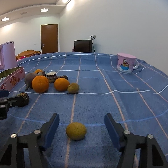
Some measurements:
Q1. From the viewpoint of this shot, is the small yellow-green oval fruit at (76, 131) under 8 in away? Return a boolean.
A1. true

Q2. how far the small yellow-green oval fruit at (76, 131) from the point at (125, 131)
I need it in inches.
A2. 2.3

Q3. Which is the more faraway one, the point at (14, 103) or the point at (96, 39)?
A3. point at (96, 39)

